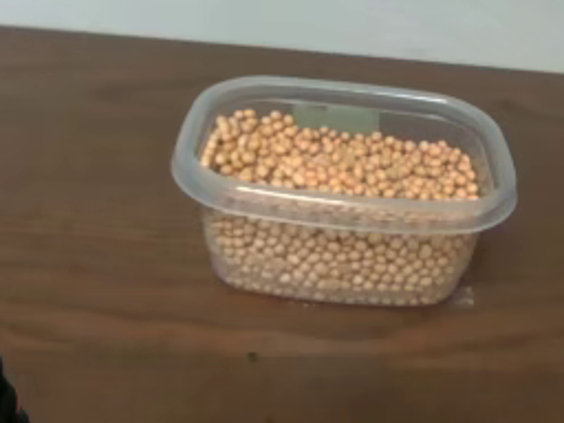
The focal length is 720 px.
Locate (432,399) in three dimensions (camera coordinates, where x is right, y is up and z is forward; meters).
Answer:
(0.066, -0.081, 0.308)

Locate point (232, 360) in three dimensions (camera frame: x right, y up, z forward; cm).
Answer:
(-2.1, -6.5, 32.3)

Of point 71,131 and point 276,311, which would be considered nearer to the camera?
point 276,311

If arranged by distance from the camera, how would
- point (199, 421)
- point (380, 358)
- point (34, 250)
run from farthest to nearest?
point (34, 250) → point (380, 358) → point (199, 421)

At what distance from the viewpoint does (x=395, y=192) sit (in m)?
0.343

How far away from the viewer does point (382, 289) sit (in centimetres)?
34.0

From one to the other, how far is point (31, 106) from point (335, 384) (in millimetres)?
308

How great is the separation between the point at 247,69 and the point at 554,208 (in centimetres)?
26.4

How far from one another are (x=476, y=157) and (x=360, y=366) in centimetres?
12.5

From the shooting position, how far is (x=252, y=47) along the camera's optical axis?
60.7 cm

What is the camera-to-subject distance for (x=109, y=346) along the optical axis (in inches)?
12.89

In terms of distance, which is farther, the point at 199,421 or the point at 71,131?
the point at 71,131

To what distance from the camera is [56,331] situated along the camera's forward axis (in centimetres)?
33.4

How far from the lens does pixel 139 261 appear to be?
0.375 m

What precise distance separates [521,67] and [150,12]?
1.047 ft

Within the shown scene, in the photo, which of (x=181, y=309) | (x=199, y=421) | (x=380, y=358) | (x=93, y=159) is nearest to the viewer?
(x=199, y=421)

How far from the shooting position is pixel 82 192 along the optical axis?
423 millimetres

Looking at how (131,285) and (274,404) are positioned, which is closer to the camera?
(274,404)

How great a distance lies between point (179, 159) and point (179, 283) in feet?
0.232

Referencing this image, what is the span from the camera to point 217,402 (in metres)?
0.305

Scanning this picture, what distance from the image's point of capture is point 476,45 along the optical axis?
59.5cm

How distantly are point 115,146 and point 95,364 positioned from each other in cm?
18.3

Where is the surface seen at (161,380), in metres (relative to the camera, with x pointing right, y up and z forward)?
(-0.049, -0.071, 0.314)
